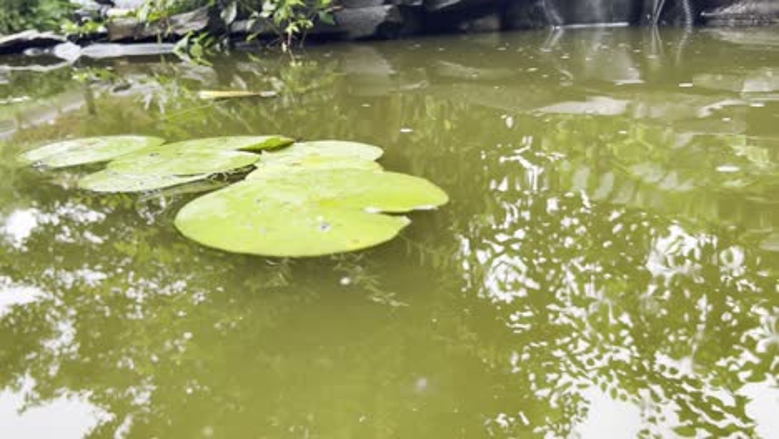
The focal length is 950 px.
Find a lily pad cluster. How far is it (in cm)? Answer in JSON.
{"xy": [265, 193], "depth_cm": 80.6}
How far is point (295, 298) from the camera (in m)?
0.67
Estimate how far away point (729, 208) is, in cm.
77.5
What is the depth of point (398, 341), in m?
0.62
